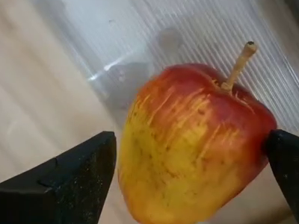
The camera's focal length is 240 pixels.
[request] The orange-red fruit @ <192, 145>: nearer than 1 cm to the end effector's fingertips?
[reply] Nope.
